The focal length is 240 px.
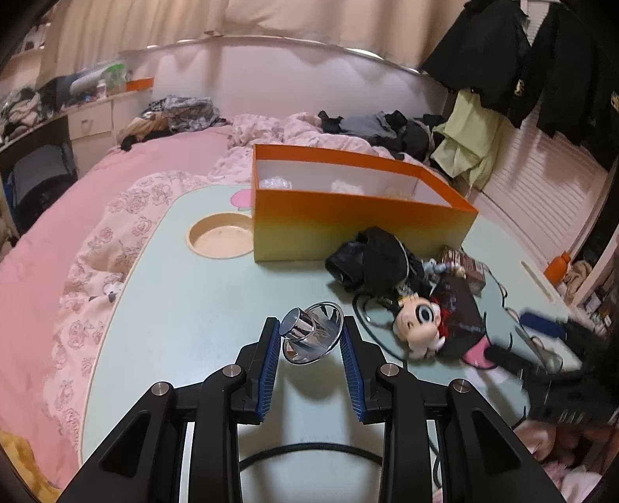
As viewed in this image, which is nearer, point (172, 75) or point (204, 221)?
point (204, 221)

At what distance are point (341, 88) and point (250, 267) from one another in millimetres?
1377

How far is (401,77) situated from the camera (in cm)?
109.8

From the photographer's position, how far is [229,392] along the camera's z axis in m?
0.065

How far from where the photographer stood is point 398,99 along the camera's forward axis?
1.189 metres

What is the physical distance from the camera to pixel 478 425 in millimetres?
44

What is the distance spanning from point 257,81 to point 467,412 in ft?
4.936

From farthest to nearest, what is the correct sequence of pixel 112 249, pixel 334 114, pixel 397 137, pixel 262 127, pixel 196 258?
pixel 334 114 → pixel 397 137 → pixel 262 127 → pixel 112 249 → pixel 196 258

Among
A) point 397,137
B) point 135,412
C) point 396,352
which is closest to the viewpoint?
point 135,412

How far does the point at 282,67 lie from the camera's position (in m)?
1.065

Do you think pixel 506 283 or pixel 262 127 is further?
pixel 262 127

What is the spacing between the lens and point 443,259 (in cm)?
21.6

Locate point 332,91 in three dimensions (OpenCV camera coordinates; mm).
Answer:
(133, -925, 1170)

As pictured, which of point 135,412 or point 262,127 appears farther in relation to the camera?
point 262,127

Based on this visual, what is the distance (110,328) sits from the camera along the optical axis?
4.84 inches

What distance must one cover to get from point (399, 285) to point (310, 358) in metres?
0.102

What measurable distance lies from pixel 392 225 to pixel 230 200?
0.189 metres

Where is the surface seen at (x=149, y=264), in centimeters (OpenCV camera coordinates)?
(-13.9, 1.0, 17.7)

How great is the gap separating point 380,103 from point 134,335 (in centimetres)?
153.5

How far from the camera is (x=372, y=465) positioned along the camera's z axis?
3.45 inches

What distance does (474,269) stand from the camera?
0.212 meters

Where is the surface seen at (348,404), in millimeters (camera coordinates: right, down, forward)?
(23, 88, 118)
